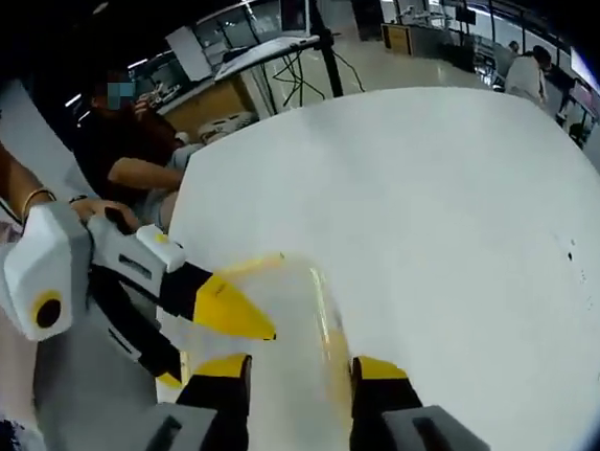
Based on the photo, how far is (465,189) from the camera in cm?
22.7

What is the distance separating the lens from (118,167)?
1.654 feet

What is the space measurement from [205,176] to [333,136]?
24.2cm

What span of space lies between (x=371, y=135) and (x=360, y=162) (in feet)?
0.25

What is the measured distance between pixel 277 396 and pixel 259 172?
30.2cm

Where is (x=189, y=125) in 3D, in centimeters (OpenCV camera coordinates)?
(-90.3, -86.2, 153.3)

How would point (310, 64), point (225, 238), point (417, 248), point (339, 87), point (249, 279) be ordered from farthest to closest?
point (310, 64), point (339, 87), point (225, 238), point (249, 279), point (417, 248)

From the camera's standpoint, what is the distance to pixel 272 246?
0.25m

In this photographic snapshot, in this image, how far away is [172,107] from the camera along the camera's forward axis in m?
1.38

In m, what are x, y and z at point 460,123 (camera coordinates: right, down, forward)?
(0.307, -0.208, 0.309)

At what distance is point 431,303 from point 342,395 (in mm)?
115

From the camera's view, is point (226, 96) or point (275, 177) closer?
point (275, 177)

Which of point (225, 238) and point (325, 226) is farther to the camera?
point (225, 238)

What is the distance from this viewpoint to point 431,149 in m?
0.28

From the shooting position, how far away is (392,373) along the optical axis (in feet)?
0.25

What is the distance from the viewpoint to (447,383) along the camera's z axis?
121 millimetres

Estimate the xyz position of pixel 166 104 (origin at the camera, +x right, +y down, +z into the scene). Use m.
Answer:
(-1.091, -1.053, 1.387)

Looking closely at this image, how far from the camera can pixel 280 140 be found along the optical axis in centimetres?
37.8

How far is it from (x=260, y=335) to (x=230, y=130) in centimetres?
93.1

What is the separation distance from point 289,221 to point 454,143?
11.76 inches

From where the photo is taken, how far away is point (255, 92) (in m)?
1.76

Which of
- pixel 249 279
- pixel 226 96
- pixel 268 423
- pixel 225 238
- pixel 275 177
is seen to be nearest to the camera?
pixel 268 423

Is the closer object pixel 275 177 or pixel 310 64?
pixel 275 177
